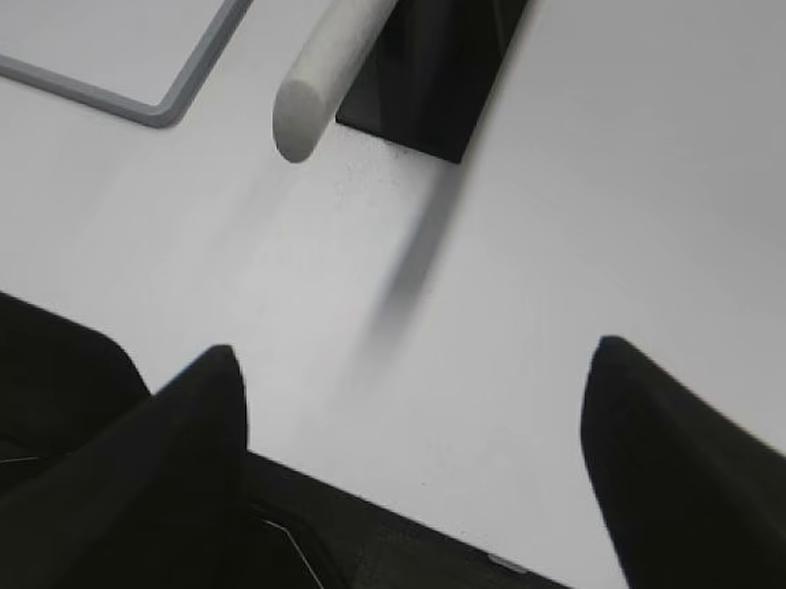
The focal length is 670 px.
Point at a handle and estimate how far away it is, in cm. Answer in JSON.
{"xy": [322, 74], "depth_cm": 21.6}
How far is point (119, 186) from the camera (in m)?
0.37
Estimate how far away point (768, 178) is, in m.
0.38
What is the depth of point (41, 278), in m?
0.35
